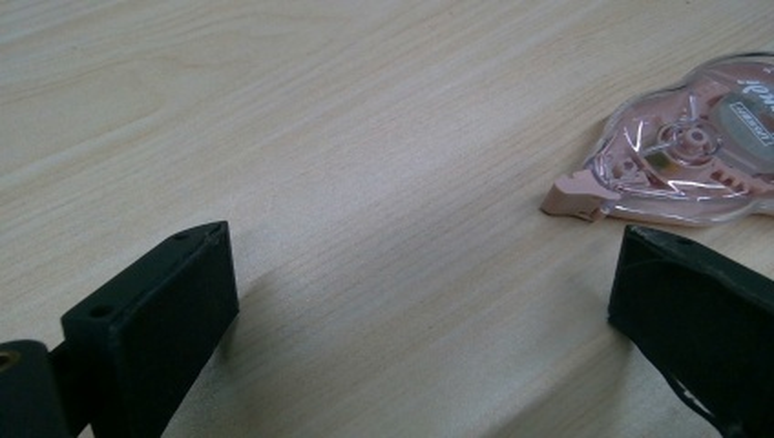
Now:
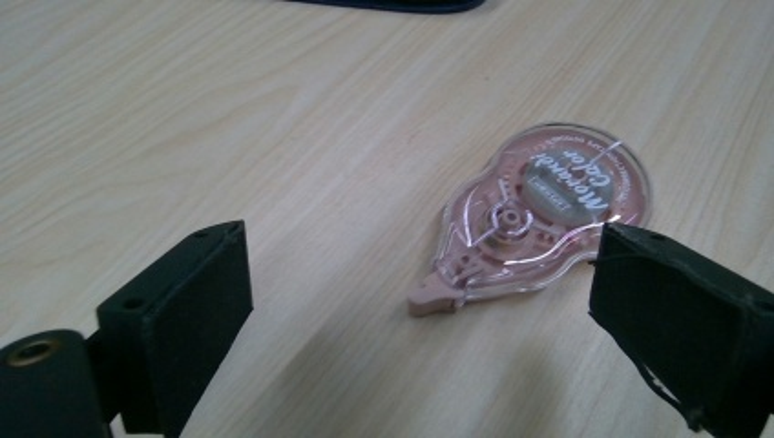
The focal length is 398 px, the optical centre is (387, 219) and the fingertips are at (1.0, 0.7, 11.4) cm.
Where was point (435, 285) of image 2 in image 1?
[586, 181]
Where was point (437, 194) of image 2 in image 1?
[598, 105]
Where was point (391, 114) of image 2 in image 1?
[564, 14]
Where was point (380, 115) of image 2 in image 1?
[552, 13]
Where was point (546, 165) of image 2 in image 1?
[757, 93]
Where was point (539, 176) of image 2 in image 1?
[744, 103]
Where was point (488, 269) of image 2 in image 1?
[649, 185]
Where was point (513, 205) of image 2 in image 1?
[701, 126]
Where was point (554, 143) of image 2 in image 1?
[771, 73]
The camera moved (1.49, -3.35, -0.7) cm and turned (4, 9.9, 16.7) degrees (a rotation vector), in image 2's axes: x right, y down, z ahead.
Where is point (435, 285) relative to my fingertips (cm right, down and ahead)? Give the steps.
In image 1: (586, 181)
Lens distortion: small
With the camera's turn undone = (586, 181) rotated by (-4, -9.9, -16.7) degrees = (492, 168)
Shift in y = 168 - 285 = -117 px
Pixels from centre = 168 - 219 = -51 px
Depth = (focal length × move down - pixels from centre × move ahead) / shift = (398 × (-3.35) - (-51) × (-0.7)) / (-117) = (-1333.3 - 35.7) / (-117) = -1369 / (-117) = 11.7 cm
Right of the camera = (x - centre x) × depth / focal length = (435 - 387) × 11.7 / 398 = 1.4 cm
Down from the camera = (y - centre y) × depth / focal length = (285 - 219) × 11.7 / 398 = 1.9 cm
Offset = (right, down, depth) - fingertips = (1.4, 1.9, 11.7) - (1.0, 0.7, 11.4) = (0.4, 1.2, 0.3) cm
If I closed now, would that point be between the fingertips? maybe
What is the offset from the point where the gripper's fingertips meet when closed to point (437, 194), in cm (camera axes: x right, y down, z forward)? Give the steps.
In image 1: (598, 105)
Lens distortion: small
With the camera's turn undone = (598, 105) rotated by (-4, -9.9, -16.7) degrees = (481, 99)
Shift in y = 99 - 194 = -95 px
Pixels from centre = 99 - 219 = -120 px
Depth = (focal length × move down - pixels from centre × move ahead) / shift = (398 × (-3.35) - (-120) × (-0.7)) / (-95) = (-1333.3 - 84) / (-95) = -1417.3 / (-95) = 14.9 cm
Right of the camera = (x - centre x) × depth / focal length = (437 - 387) × 14.9 / 398 = 1.9 cm
Down from the camera = (y - centre y) × depth / focal length = (194 - 219) × 14.9 / 398 = -0.9 cm
Offset = (right, down, depth) - fingertips = (1.9, -0.9, 14.9) - (1.0, 0.7, 11.4) = (0.9, -1.6, 3.5) cm
If I closed now, would that point be between the fingertips? no
